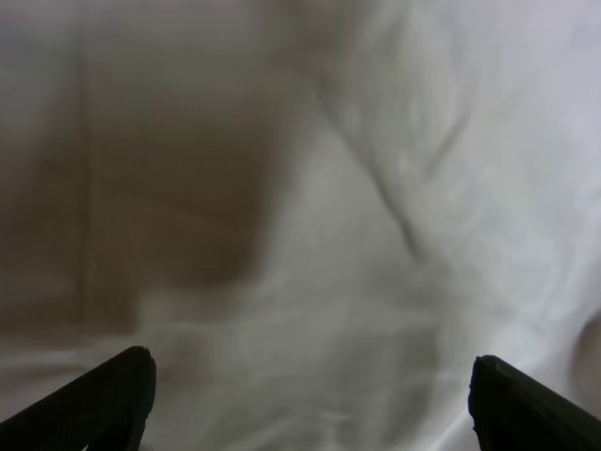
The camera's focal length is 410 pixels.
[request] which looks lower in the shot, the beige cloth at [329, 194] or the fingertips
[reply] the fingertips
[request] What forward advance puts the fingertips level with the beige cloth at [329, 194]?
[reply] 3.2 centimeters
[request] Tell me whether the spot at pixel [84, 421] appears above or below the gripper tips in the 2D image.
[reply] below
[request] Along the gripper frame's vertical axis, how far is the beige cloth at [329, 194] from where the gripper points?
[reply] up 3.1 centimeters
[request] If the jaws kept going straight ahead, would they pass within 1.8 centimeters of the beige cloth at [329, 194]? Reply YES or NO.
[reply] NO
